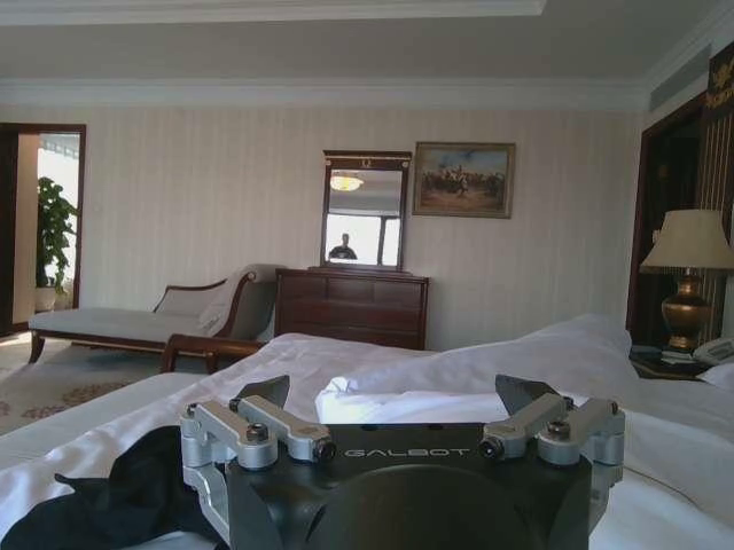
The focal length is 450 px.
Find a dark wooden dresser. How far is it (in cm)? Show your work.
Pixel: (375, 308)
Endpoints: (277, 303), (426, 312)
Size in pixels = √((426 − 277)² + (312 − 303)²) = 149 px
Physical size ≈ 111.9 cm
Depth = focal length × physical size / size in pixels = 450 × 111.9 / 149 = 338.0 cm
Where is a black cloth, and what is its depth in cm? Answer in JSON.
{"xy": [143, 503], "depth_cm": 48.3}
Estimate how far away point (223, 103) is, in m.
3.934
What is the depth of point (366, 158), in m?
3.711
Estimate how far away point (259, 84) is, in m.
3.855
